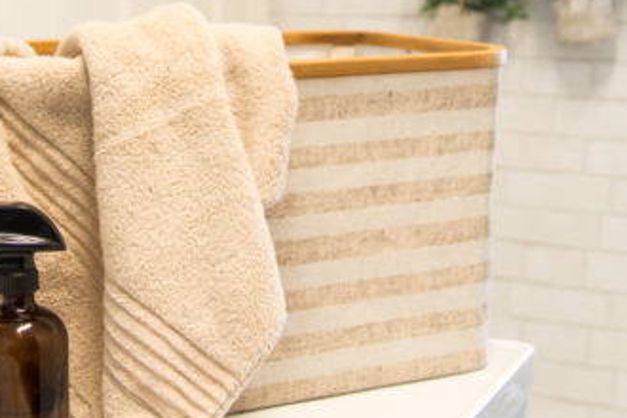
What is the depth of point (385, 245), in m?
1.229
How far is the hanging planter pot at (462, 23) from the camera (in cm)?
258.8
